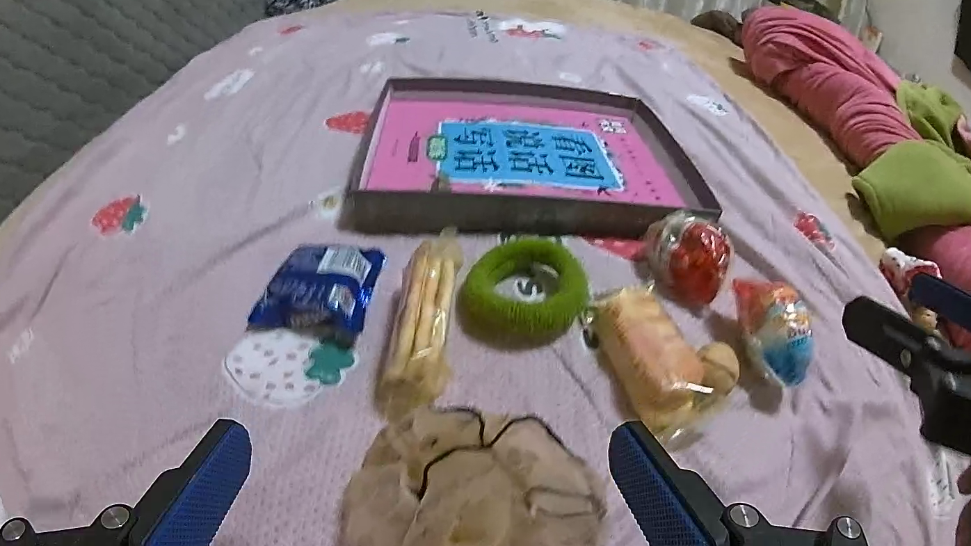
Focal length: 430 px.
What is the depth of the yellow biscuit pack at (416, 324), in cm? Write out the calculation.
True size ≈ 2.8 cm
Edges: (393, 318), (448, 333)
Apparent size = √((448 − 393)² + (333 − 318)²) = 57 px
Depth = focal length × true size ÷ apparent size = 430 × 2.8 ÷ 57 = 21.1 cm
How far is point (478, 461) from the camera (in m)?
0.148
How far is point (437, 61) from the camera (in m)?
0.544
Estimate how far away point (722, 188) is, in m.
0.369
